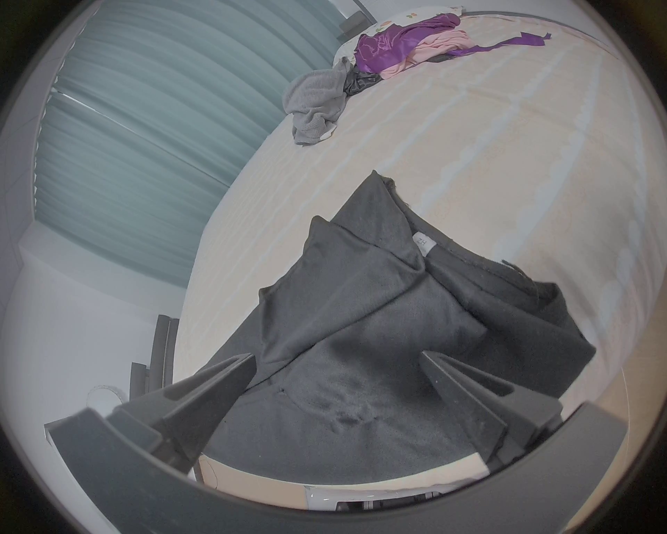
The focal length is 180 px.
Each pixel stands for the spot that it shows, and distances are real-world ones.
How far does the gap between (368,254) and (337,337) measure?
66 mm

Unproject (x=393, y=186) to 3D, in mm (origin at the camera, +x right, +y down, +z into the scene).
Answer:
(60, -80, 165)

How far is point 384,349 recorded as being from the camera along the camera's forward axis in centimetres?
10.3

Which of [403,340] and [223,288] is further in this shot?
[223,288]

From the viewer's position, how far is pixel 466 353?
0.075m

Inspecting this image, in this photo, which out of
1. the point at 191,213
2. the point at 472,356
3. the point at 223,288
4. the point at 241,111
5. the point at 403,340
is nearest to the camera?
the point at 472,356

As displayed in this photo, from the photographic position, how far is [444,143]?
0.142m

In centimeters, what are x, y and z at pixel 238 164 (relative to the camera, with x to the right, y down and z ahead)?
(-76.7, -83.4, 124.7)

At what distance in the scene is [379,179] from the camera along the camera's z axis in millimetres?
163

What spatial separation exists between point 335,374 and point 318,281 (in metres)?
0.082

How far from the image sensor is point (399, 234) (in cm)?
12.8

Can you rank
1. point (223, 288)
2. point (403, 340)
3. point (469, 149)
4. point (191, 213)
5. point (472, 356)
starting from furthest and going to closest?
point (191, 213)
point (223, 288)
point (469, 149)
point (403, 340)
point (472, 356)

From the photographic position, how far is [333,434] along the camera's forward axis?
0.097 meters

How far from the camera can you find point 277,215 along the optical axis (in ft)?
1.046

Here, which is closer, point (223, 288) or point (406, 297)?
point (406, 297)

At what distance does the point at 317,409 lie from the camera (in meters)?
0.109

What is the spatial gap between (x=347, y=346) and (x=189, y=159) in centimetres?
175.3

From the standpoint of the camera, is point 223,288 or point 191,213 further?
point 191,213

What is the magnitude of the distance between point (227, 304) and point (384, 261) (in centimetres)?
35.6

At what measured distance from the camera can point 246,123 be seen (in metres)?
1.048

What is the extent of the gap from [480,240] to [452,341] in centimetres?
7.1

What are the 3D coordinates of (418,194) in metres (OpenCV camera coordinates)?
(0.077, -0.064, 0.146)

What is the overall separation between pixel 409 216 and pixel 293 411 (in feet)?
0.638
